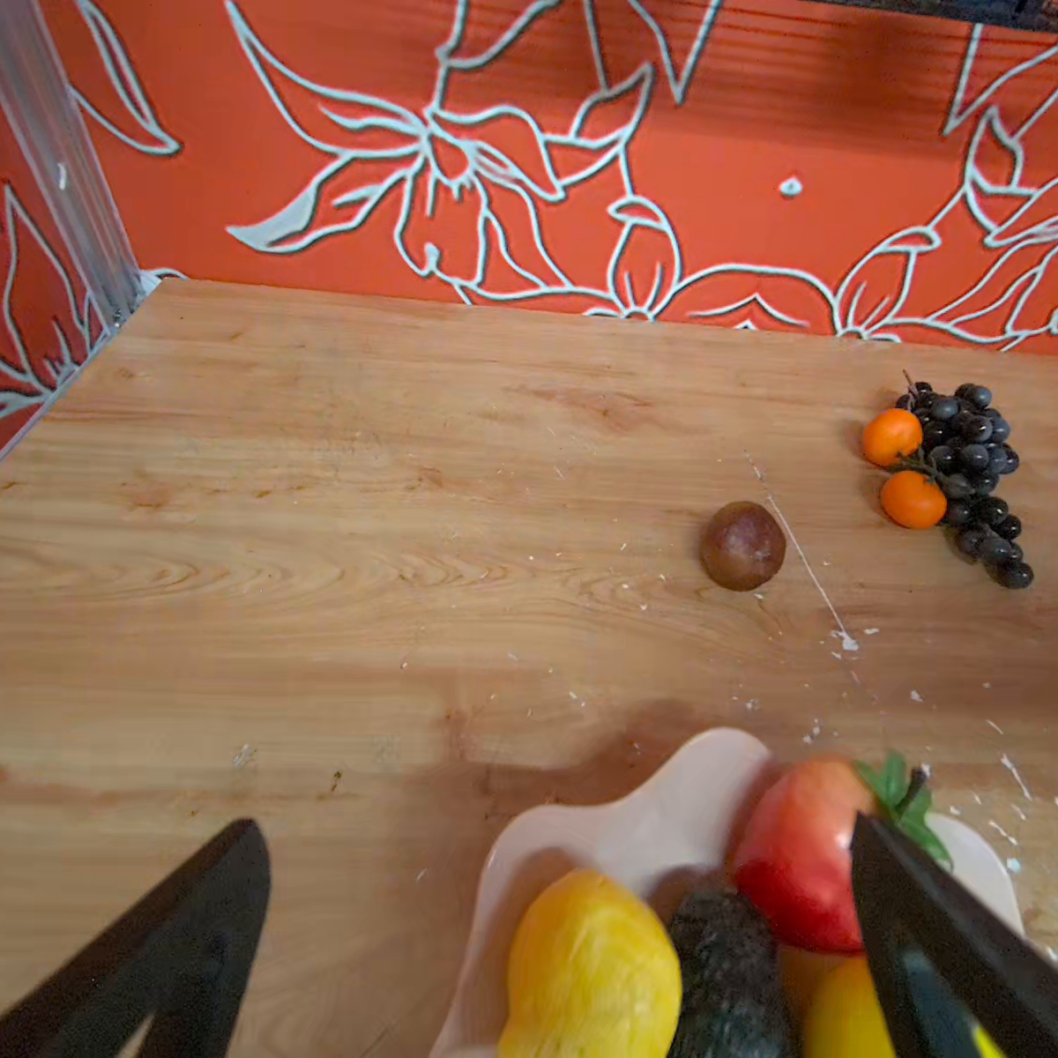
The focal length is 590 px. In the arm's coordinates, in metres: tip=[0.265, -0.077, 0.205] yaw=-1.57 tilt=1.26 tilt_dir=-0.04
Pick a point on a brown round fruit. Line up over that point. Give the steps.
Brown round fruit: at (742, 545)
Going straight down, the gripper lands at: (507, 1000)
Gap right in the image: about 0.136 m
Gap up in the image: about 0.211 m
Image right, in the arm's axes = (cos(yaw), sin(yaw)) = (cos(-1.57), sin(-1.57)) = (0.001, -1.000)
Image up, in the arm's axes = (-sin(yaw), cos(yaw)) = (1.000, 0.001)
Move = gap right * image right + gap up * image up = 0.136 * (0.001, -1.000) + 0.211 * (1.000, 0.001) = (0.211, -0.136) m
Target = tip + move = (0.265, -0.077) + (0.211, -0.136) = (0.476, -0.213) m
Length of the move = sqrt(0.211^2 + (-0.136)^2) = 0.251 m
Lined up to begin with (within 0.02 m)? 0.251 >= 0.02, so no
